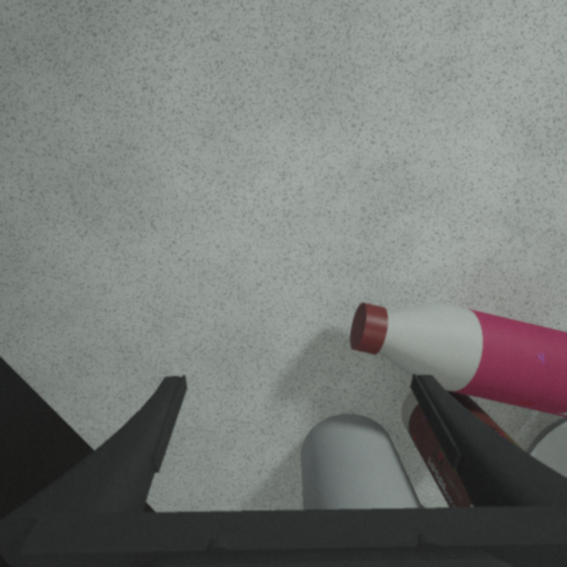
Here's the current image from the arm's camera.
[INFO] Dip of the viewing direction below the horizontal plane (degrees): 78
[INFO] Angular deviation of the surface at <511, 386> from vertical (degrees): 74
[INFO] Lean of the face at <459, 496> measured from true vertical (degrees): 0
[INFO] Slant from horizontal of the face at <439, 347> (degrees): 26
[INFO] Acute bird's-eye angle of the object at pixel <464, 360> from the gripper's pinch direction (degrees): 13
